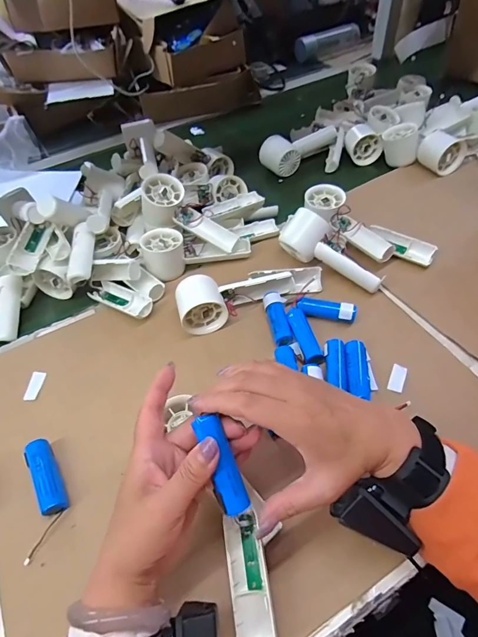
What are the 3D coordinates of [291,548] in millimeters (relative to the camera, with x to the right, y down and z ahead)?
(45, 200, 341)

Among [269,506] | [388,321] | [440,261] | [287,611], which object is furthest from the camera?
[440,261]

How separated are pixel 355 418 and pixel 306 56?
3.391 ft

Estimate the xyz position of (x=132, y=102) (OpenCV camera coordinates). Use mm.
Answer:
(-231, -468, 849)

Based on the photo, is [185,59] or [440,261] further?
[185,59]

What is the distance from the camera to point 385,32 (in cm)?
96.0

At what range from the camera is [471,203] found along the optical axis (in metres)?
0.663

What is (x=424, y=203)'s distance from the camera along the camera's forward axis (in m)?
0.710

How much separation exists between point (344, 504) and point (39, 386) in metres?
0.358

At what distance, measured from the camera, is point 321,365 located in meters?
0.443

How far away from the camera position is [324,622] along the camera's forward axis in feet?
1.037

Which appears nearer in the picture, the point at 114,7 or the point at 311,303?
the point at 311,303

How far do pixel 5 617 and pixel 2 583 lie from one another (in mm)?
26

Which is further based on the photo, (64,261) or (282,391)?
(64,261)

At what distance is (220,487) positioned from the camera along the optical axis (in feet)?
0.936

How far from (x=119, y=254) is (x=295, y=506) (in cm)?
41.9

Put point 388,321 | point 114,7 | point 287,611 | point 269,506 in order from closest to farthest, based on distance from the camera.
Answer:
point 269,506 < point 287,611 < point 388,321 < point 114,7

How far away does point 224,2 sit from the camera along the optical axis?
0.834 meters

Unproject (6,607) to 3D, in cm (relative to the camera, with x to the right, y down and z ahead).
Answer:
(-19.8, 24.7, 33.5)

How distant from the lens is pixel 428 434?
0.323 meters

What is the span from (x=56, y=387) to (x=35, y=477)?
11.1 cm

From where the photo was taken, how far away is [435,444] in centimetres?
31.4

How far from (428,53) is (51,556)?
3.998ft
